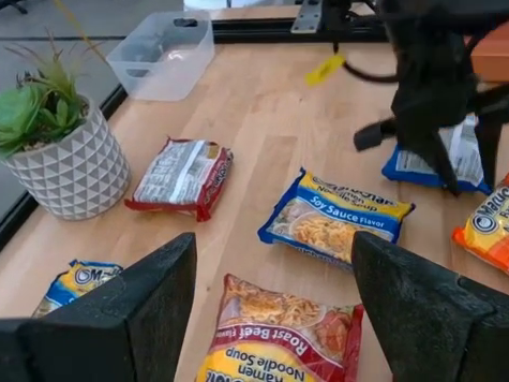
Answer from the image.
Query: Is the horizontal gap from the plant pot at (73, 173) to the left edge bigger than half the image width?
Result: No.
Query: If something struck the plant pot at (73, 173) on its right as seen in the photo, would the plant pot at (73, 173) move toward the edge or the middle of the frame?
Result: The edge.
